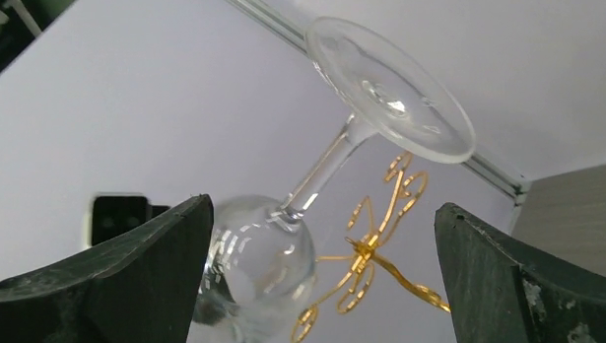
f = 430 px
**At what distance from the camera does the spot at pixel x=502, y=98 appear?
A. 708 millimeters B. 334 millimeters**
A

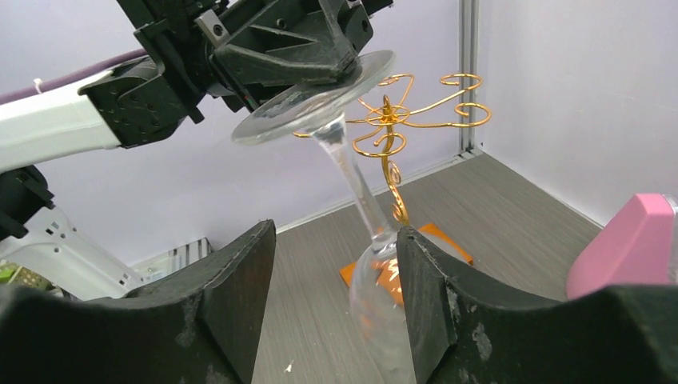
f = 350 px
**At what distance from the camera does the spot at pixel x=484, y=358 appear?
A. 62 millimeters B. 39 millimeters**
A

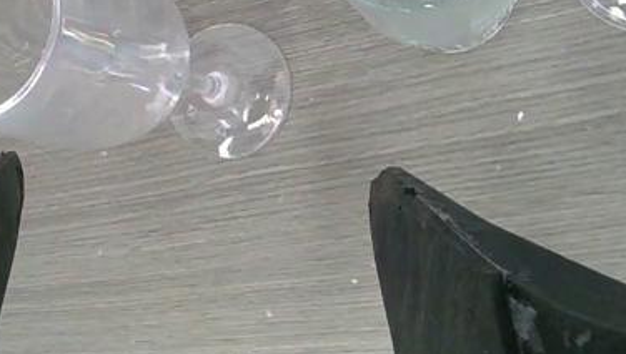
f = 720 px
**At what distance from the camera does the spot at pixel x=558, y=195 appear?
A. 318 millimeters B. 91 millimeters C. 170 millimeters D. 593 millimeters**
A

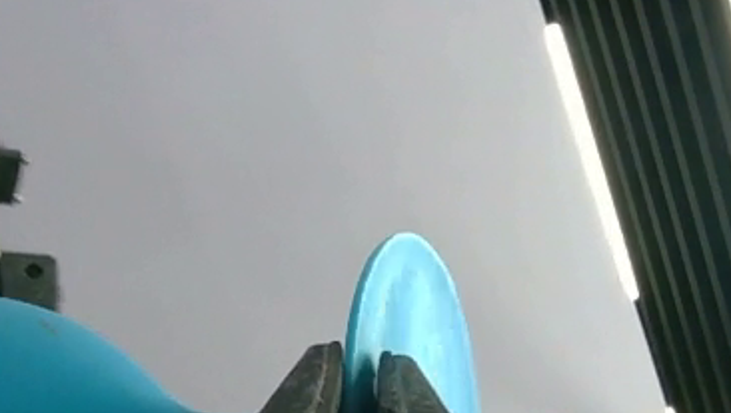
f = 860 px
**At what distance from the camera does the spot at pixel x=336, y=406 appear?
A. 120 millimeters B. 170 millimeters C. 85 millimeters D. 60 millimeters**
A

